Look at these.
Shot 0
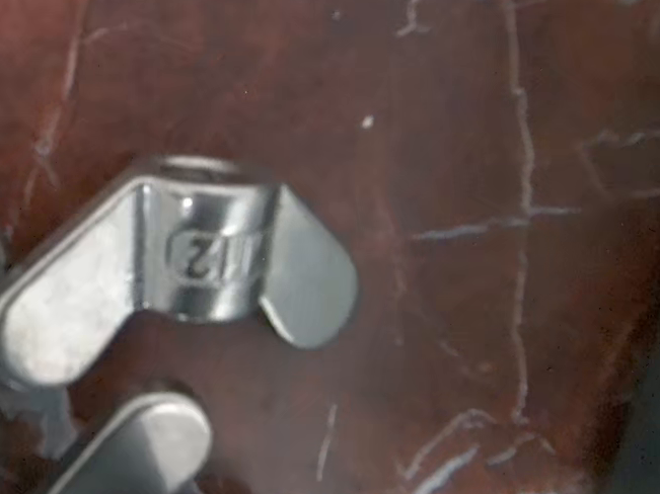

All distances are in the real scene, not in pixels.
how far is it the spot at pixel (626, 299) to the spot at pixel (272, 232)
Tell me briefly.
roughly 71 mm
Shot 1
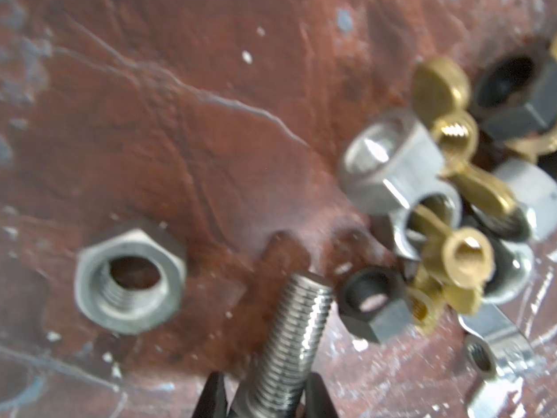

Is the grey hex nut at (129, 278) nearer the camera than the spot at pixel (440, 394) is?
yes
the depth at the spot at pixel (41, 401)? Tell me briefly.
It's roughly 84 mm from the lens.
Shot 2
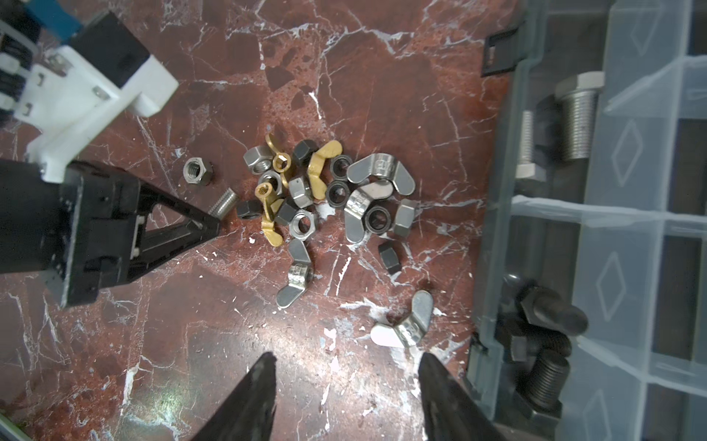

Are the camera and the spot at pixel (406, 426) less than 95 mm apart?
no
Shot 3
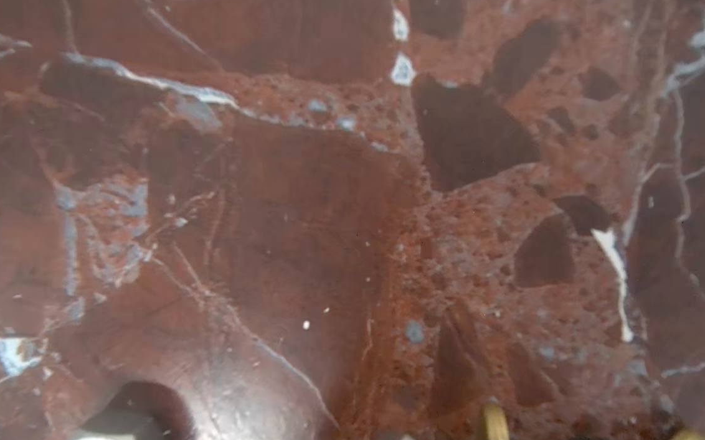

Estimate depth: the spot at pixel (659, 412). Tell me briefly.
Its depth is about 98 mm.
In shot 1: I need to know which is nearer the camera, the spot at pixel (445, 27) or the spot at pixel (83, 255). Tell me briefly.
Going with the spot at pixel (83, 255).
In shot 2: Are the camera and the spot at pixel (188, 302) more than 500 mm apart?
no
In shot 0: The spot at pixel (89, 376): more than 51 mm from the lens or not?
yes
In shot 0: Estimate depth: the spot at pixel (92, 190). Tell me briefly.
Approximately 90 mm.
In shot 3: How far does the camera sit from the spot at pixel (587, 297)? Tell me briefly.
It's about 99 mm away.
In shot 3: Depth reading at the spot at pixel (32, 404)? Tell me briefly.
It's 112 mm away.
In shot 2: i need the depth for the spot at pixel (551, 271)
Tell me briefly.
Roughly 176 mm from the viewpoint.
